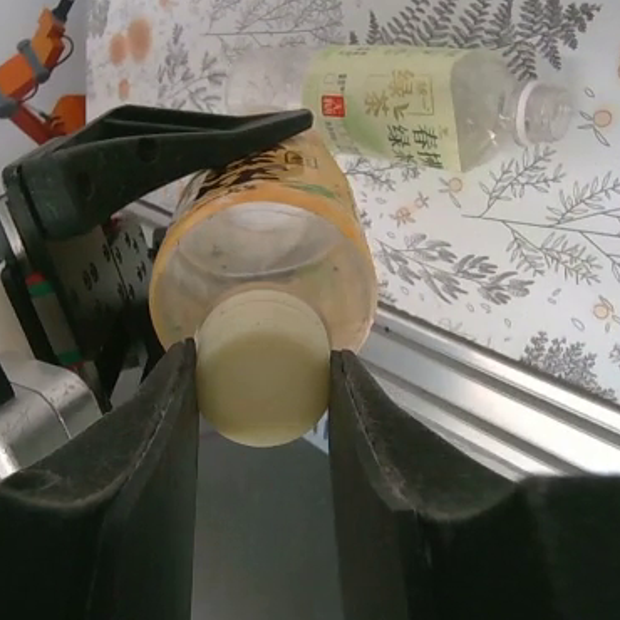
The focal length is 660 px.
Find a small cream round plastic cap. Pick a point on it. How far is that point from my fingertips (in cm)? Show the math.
Where the fingertips would meet: pixel (268, 360), depth ≈ 14.9 cm
Small cream round plastic cap: pixel (263, 341), depth ≈ 13.7 cm
Forward = object depth − fingertip depth = 13.7 − 14.9 = -1.2 cm
Right of the fingertips ≈ -0.1 cm
Down from the fingertips ≈ -0.6 cm
Straight-line distance = √(forward² + right² + down²) = √((-1.2)² + (-0.1)² + (-0.6)²) = 1.3 cm
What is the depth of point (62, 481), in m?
0.073
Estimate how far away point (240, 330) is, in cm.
13.7
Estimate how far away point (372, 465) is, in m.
0.081
